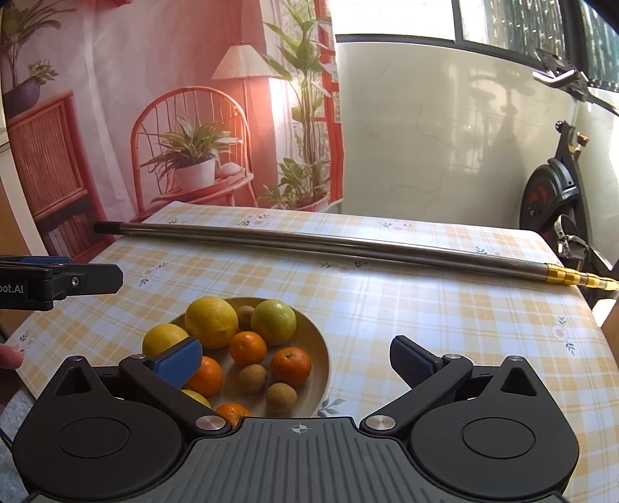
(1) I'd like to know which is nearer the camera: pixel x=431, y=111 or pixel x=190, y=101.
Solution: pixel x=190, y=101
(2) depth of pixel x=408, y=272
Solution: 387 millimetres
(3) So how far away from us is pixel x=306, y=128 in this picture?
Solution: 1049 millimetres
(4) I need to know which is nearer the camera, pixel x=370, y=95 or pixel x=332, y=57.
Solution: pixel x=332, y=57
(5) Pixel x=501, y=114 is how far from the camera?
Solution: 976 millimetres
